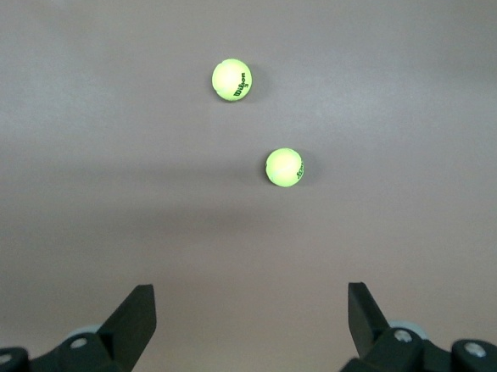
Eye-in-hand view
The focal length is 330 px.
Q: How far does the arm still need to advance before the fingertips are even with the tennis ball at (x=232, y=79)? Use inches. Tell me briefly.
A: 15.6 inches ahead.
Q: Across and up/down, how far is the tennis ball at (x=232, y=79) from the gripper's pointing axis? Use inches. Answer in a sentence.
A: Shift 2.0 inches left and 6.5 inches up.
